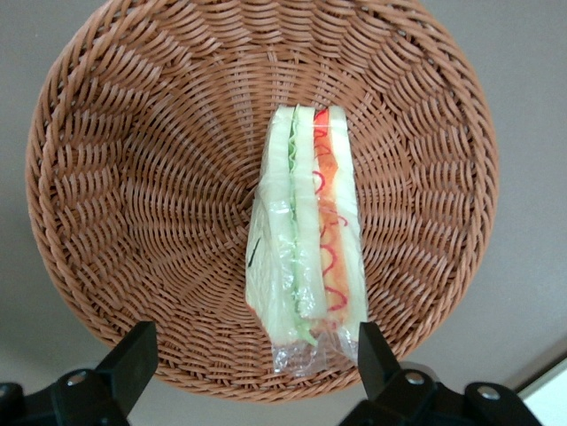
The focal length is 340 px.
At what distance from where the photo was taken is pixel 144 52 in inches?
7.92

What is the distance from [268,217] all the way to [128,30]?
126mm

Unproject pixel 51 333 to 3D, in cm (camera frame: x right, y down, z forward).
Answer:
(-20.6, 10.1, 30.0)

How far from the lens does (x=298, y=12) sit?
19.8 centimetres

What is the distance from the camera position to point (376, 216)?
0.861ft

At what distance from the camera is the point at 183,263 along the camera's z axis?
26.5 cm

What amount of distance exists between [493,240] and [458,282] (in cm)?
7.8

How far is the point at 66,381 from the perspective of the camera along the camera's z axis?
0.335 ft

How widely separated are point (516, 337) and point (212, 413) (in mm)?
299

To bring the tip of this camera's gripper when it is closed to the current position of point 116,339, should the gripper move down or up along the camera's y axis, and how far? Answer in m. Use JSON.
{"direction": "down", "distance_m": 0.031}

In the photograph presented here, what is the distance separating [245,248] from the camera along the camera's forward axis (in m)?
0.261

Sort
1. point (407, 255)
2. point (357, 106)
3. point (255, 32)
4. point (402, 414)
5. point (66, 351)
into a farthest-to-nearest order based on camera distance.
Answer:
point (66, 351), point (407, 255), point (357, 106), point (255, 32), point (402, 414)

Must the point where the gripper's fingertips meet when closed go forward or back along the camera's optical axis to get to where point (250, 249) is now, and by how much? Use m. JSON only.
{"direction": "forward", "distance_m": 0.047}

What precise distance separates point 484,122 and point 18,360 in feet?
1.365

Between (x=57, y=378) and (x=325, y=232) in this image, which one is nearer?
(x=325, y=232)

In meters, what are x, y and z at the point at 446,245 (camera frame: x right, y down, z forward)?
(0.114, 0.020, 0.243)

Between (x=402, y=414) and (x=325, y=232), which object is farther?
(x=325, y=232)

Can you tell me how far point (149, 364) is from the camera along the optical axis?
140mm

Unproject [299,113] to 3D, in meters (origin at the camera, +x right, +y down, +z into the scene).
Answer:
(0.009, -0.068, 0.222)

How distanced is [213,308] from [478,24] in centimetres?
28.4

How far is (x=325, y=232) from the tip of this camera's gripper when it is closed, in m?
0.057

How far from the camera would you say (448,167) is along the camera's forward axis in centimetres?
22.9

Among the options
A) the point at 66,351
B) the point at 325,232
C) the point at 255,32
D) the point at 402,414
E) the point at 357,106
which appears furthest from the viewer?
the point at 66,351

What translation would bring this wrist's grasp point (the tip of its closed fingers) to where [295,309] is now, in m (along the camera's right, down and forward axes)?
(0.016, -0.011, -0.008)

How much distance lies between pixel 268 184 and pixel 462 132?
12.3 centimetres

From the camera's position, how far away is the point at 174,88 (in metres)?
0.229

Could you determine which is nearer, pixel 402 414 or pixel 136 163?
pixel 402 414
